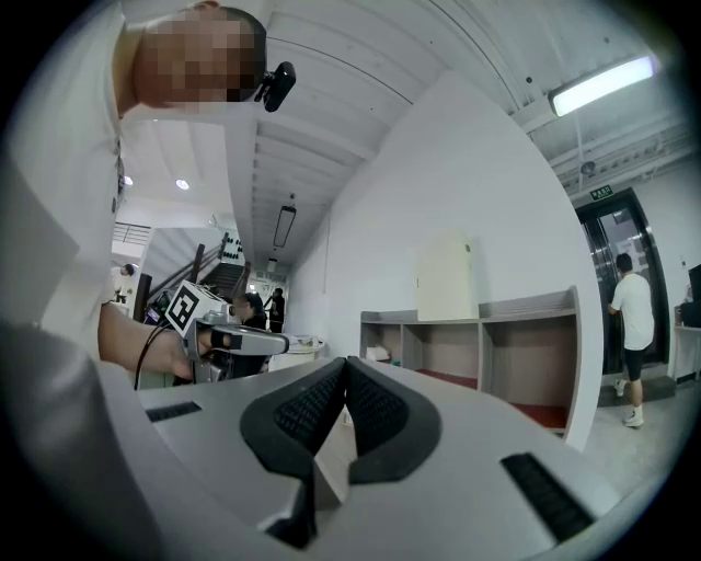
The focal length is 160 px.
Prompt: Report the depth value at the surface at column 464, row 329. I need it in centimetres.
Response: 53.7cm

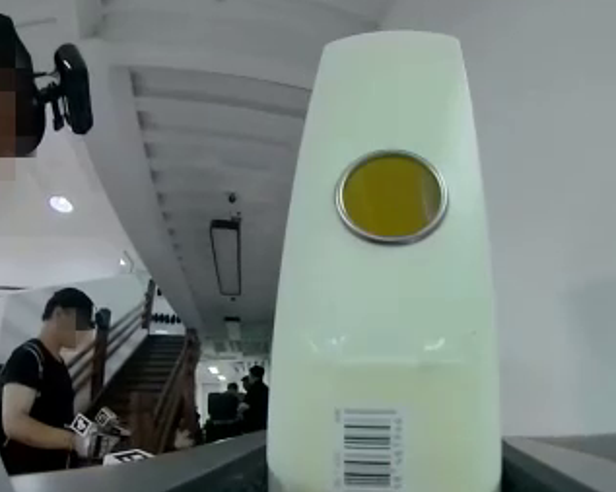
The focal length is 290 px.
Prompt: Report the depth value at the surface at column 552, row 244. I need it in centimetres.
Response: 31.6cm

